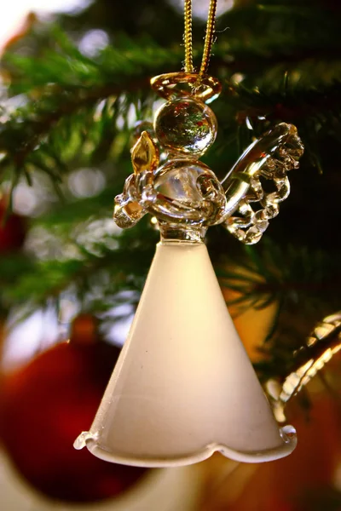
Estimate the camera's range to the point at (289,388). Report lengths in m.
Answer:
about 0.194 m
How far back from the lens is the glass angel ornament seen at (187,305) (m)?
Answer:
about 0.174 m
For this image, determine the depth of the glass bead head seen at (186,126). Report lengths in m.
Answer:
about 0.176 m
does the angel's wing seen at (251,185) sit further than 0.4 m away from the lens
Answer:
no
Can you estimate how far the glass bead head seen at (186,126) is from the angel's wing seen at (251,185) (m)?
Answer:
about 0.019 m
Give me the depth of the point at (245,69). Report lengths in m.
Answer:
about 0.217 m
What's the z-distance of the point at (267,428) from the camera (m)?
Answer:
about 0.172 m
